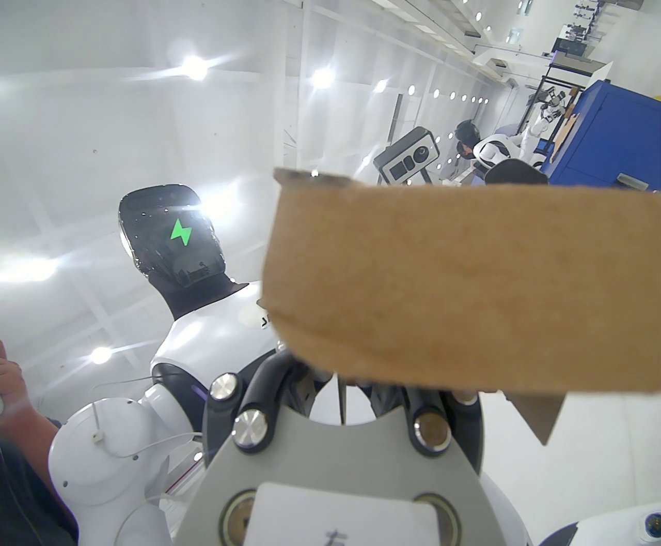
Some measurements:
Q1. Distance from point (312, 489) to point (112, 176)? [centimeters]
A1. Somewhere around 445.1 cm.

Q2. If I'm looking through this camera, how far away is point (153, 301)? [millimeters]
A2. 4011 mm or so.

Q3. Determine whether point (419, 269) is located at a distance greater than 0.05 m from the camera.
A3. Yep

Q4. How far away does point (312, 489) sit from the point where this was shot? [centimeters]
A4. Depth: 5.0 cm.

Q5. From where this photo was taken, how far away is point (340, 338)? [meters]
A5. I'd say 0.067 m.

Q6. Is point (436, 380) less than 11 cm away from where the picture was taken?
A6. Yep

